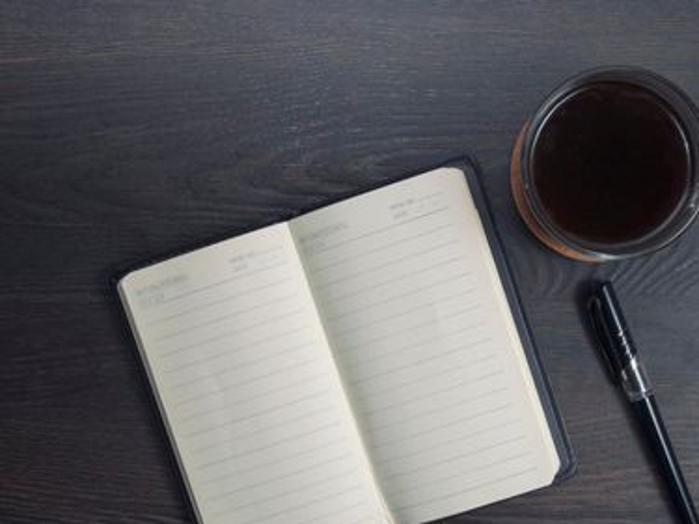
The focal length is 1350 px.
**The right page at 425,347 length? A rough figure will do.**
In real life, the right page at 425,347 is about 17 cm long.

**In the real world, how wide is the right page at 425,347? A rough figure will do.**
Width-wise, the right page at 425,347 comes in at 9 cm.

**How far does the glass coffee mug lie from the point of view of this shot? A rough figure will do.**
The range from the camera to the glass coffee mug is 64 cm.

